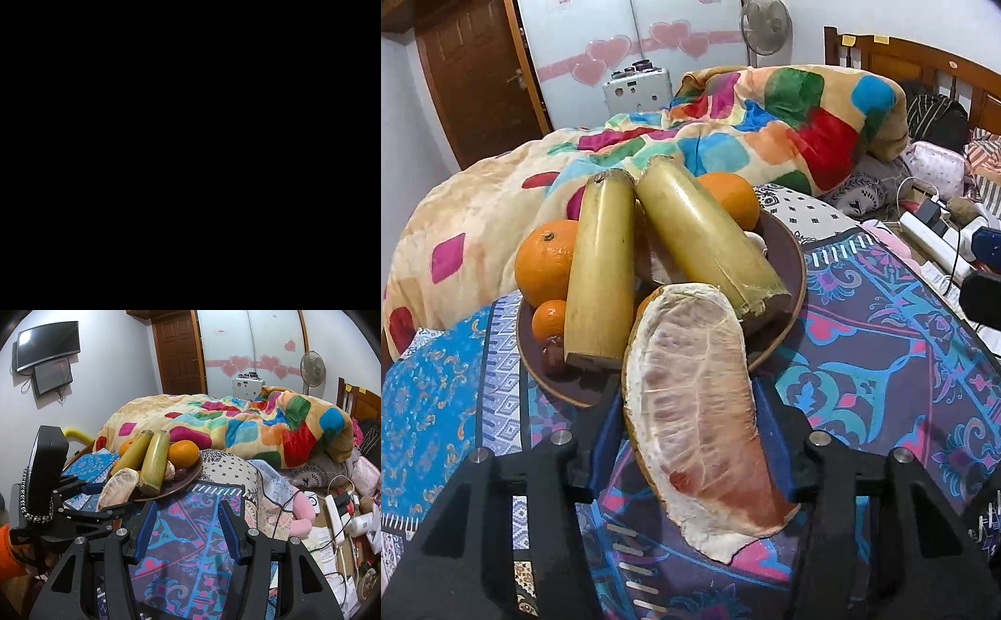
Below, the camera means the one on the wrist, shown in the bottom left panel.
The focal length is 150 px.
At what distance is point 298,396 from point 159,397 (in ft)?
2.914

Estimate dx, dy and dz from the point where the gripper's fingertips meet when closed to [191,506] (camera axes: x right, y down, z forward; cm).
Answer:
(0.7, 1.9, 8.3)

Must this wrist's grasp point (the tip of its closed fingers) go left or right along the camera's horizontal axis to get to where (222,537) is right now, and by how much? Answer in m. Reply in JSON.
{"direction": "right", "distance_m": 0.043}

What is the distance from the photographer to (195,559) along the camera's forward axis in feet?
0.480

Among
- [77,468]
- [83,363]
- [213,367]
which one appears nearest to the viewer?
[77,468]

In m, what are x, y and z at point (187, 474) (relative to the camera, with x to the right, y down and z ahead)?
(0.003, 0.011, 0.256)

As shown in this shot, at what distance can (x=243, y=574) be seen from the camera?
11.9cm

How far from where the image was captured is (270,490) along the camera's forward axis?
35.5 cm

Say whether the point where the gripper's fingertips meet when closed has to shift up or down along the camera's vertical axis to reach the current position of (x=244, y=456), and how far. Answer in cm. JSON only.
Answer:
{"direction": "up", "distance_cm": 7.5}

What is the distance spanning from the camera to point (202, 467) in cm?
27.9

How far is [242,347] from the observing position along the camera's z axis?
1320 mm

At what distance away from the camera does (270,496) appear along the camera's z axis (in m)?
0.345

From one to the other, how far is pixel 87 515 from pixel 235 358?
213.4 cm

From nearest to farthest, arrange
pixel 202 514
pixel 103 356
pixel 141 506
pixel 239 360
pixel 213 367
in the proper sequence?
pixel 202 514
pixel 141 506
pixel 103 356
pixel 239 360
pixel 213 367

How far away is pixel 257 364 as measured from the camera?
1.391 m

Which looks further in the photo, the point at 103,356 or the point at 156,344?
the point at 156,344

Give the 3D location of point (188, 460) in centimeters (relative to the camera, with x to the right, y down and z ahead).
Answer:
(0.4, -1.3, 25.4)

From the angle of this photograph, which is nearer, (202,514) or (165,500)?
(202,514)

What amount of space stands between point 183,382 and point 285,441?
2.508m

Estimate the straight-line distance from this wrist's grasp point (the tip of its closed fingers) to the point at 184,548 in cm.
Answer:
6.7

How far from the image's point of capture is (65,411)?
96.5cm

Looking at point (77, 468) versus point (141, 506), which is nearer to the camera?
point (141, 506)

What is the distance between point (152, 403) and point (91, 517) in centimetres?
83.5

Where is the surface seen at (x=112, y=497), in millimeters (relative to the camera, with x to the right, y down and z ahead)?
(-109, 43, 195)

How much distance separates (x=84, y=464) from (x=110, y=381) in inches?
64.56

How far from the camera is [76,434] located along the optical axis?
3.691 ft
